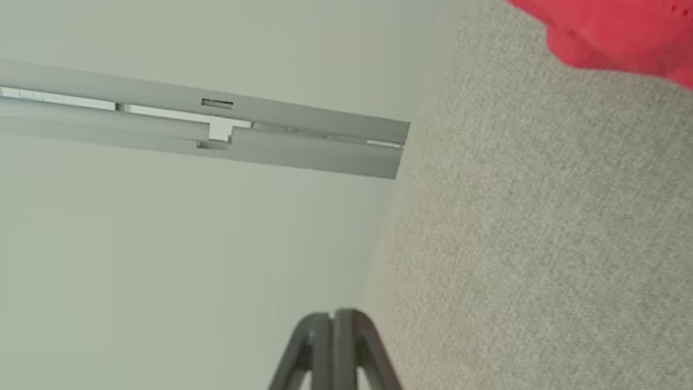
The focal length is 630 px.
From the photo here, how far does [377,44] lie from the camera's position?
688mm

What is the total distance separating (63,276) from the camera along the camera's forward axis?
737 millimetres

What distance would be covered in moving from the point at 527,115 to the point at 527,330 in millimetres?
86

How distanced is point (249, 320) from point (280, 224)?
0.146m

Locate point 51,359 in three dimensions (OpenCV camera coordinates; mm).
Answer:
(-388, 216, 785)

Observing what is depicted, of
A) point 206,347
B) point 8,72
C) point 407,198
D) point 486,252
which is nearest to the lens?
point 486,252

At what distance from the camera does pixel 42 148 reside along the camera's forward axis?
669mm

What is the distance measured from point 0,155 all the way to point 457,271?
1.853 ft

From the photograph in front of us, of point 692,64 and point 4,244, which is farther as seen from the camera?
point 4,244

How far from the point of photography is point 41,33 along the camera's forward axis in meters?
0.623

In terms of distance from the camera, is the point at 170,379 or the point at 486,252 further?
the point at 170,379

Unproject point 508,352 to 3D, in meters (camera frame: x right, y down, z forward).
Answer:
(0.063, 0.062, 0.244)

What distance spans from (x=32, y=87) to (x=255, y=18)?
0.779 feet

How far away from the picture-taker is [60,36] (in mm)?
626

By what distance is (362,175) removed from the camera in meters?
0.753

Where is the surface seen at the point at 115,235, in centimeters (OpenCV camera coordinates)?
(-27.1, 4.9, 72.5)

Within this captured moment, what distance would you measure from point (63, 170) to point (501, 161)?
555mm

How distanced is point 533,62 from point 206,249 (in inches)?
22.06

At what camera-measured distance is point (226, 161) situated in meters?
0.712

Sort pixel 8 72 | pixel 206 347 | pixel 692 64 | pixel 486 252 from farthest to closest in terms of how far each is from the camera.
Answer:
pixel 206 347 → pixel 8 72 → pixel 486 252 → pixel 692 64

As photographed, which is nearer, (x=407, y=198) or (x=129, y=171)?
(x=407, y=198)

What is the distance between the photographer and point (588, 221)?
0.212 meters

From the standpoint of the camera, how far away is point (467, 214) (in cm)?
29.8
